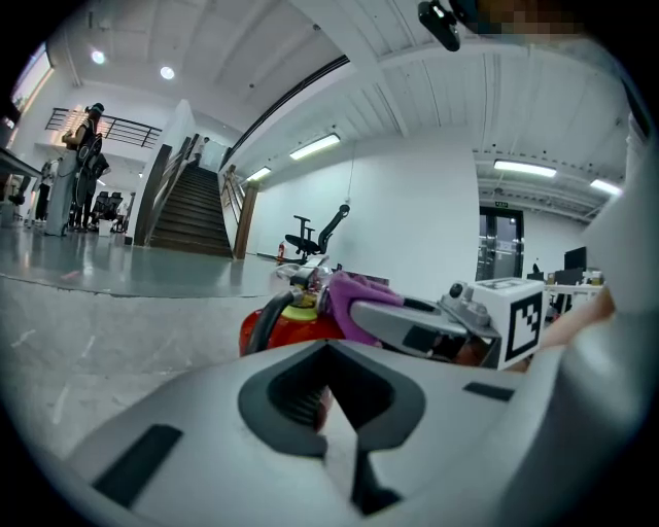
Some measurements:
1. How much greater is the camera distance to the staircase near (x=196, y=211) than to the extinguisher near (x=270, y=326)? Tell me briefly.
2.1 m.
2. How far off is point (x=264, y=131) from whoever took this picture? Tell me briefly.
Roughly 2.2 m.
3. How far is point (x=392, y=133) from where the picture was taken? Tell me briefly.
Estimated at 2.0 m.
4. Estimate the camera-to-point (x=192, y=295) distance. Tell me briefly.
Approximately 0.4 m.
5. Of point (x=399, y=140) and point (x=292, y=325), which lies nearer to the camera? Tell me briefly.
I'd say point (x=292, y=325).
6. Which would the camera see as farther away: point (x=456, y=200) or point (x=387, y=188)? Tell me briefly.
The farther one is point (x=387, y=188).
